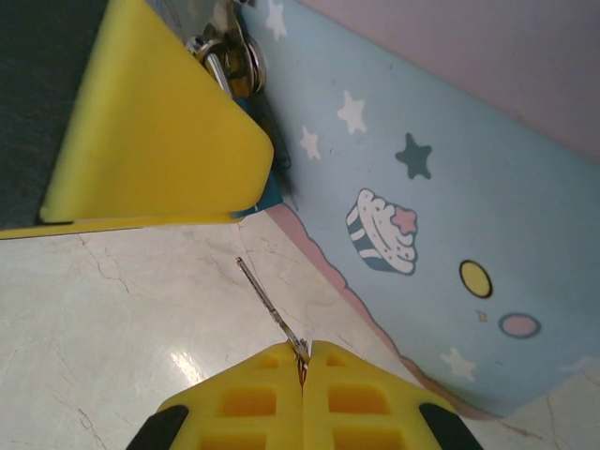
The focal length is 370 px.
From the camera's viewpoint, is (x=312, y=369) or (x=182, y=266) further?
(x=182, y=266)

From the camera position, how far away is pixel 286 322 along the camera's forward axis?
17.5 centimetres

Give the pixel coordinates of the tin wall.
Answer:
(450, 187)

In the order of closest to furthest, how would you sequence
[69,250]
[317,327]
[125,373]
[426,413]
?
1. [426,413]
2. [317,327]
3. [125,373]
4. [69,250]

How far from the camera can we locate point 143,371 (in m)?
0.191

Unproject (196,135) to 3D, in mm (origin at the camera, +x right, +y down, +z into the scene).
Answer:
(-17, -16, 63)

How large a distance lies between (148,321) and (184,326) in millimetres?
23

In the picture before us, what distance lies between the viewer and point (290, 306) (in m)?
0.177

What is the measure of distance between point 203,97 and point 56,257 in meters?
0.224

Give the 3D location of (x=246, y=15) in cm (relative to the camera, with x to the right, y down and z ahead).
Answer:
(-1.1, -4.7, 8.2)

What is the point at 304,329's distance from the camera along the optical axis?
172mm

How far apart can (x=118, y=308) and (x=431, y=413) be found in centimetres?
19.2

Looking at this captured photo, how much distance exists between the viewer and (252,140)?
0.075 metres

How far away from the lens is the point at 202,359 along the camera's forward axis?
0.600 feet

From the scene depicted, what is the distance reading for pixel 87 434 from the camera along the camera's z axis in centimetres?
19.0

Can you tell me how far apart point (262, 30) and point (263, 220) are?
121 mm

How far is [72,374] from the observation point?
8.05 inches

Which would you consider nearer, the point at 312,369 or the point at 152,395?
the point at 312,369

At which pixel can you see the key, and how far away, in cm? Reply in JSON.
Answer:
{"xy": [267, 299], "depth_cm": 18.0}
